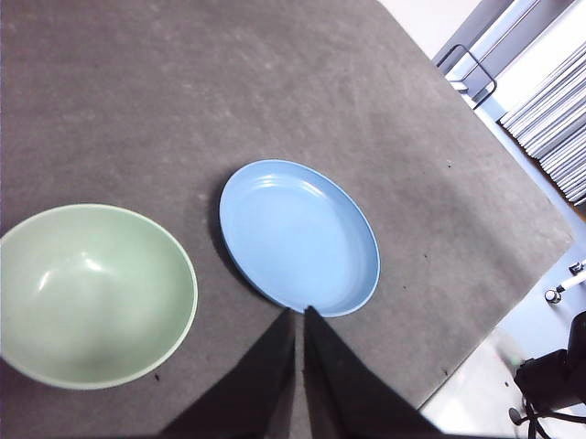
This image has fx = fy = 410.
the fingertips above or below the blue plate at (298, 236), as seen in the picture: Below.
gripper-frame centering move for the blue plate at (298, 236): Left 3 millimeters, down 112 millimeters.
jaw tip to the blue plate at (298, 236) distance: 349 millimeters.
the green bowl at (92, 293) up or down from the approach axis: Down.
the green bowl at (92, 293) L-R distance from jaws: Left 168 millimeters.
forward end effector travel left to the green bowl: 190 millimeters.
